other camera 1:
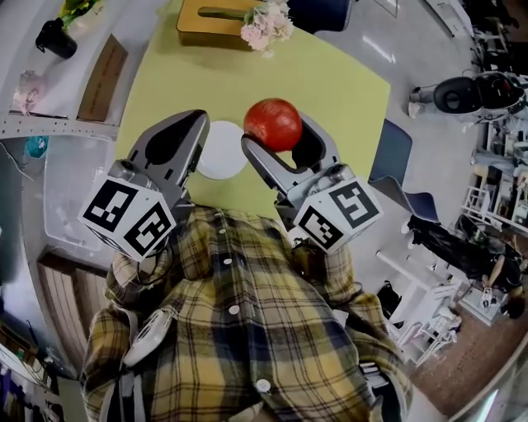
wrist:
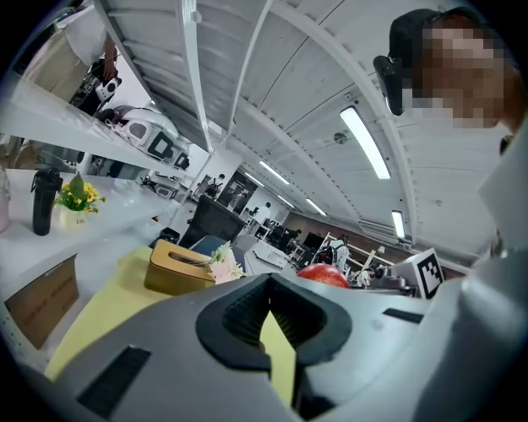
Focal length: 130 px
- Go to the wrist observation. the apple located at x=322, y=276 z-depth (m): 0.13
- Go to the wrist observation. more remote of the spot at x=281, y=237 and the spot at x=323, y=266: spot at x=281, y=237
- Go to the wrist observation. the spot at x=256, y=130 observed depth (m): 3.12
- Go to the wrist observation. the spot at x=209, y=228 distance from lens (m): 1.17
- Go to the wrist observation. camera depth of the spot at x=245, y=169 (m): 4.84
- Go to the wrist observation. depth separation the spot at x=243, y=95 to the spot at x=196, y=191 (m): 2.68
